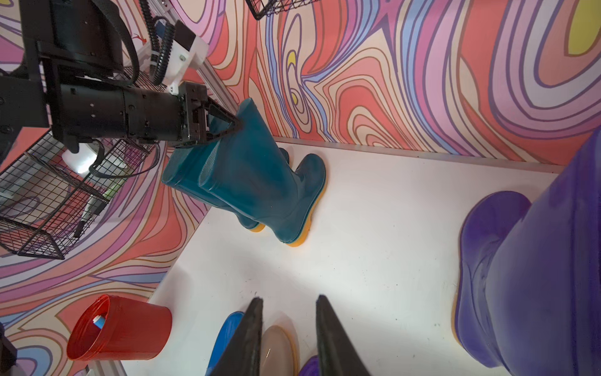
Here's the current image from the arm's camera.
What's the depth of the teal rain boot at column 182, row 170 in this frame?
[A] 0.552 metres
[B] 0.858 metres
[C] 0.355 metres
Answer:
[C]
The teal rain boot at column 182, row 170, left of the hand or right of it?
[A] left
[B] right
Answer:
[A]
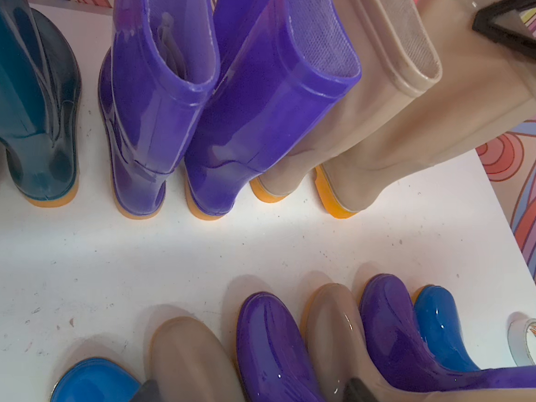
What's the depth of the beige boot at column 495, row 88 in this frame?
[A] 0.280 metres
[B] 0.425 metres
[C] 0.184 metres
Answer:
[A]
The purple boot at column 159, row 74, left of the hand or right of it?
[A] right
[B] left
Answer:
[B]
